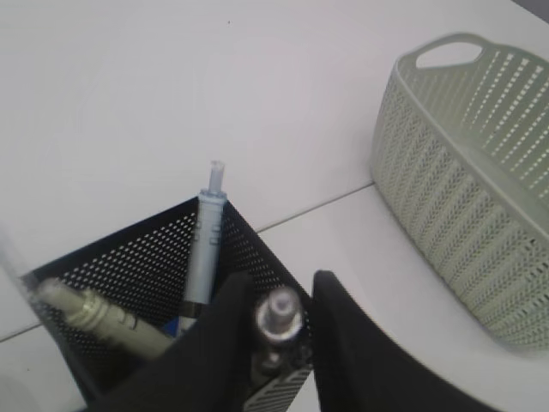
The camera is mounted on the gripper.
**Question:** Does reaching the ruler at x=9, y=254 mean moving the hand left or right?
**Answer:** Pretty sure it's left.

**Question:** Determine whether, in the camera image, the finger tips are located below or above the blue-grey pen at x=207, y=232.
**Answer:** In the camera image, the finger tips are below the blue-grey pen at x=207, y=232.

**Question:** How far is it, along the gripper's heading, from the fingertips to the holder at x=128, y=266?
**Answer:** Approx. 1.4 inches.

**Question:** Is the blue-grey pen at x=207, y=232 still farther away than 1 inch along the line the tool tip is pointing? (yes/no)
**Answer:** Yes.

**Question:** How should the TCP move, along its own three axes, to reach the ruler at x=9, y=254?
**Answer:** Move the gripper 6.1 inches to the left, 1.9 inches down and 4.4 inches forward.

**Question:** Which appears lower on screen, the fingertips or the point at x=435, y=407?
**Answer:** The point at x=435, y=407 is lower in the image.

